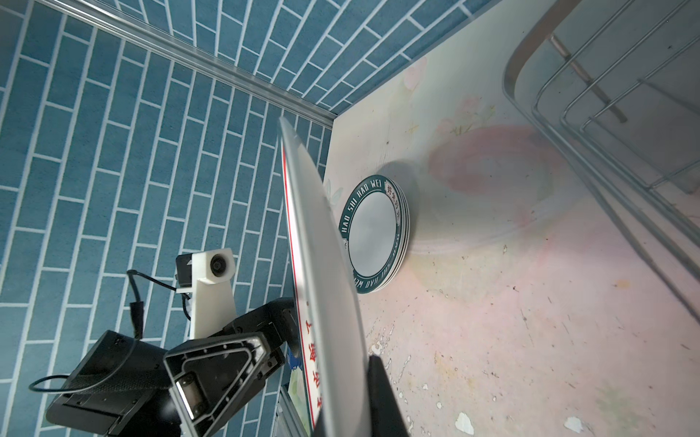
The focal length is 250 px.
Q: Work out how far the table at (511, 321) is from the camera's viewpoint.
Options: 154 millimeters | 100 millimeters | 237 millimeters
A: 237 millimeters
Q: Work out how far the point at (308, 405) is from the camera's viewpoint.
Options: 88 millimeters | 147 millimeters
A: 147 millimeters
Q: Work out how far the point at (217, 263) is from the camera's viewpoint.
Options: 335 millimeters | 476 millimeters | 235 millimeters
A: 235 millimeters
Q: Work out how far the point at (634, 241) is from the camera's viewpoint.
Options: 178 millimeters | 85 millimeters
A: 178 millimeters
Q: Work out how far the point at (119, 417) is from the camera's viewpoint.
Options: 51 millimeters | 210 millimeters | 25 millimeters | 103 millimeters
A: 210 millimeters
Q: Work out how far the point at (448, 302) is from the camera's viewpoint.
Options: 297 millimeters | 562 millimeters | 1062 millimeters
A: 297 millimeters
